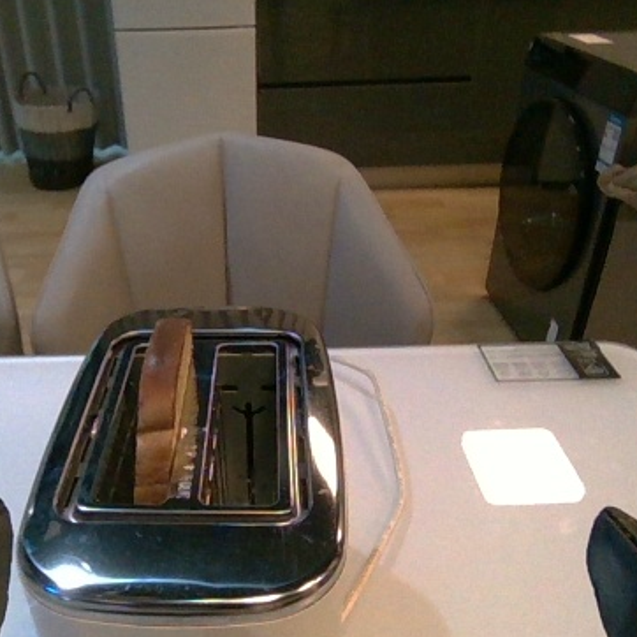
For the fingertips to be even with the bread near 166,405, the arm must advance 8.4 in.
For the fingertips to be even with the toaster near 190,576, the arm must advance 5.2 in.
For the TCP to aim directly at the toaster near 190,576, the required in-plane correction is 1.1 in left and 5.9 in down.
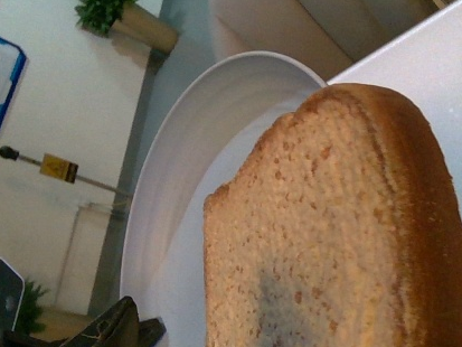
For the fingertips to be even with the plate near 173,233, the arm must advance 6.5 in.
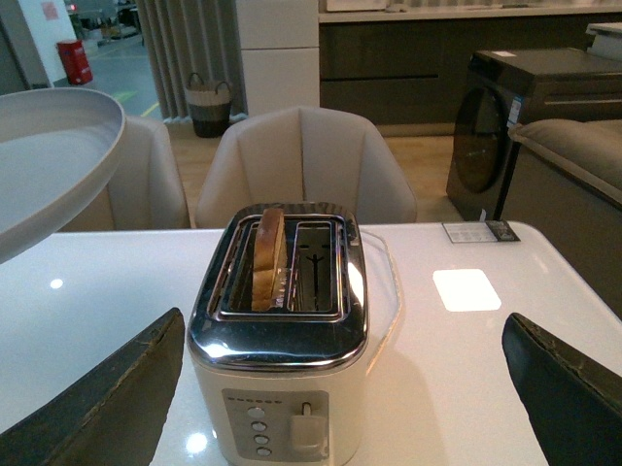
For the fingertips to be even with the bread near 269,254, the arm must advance 8.5 in.
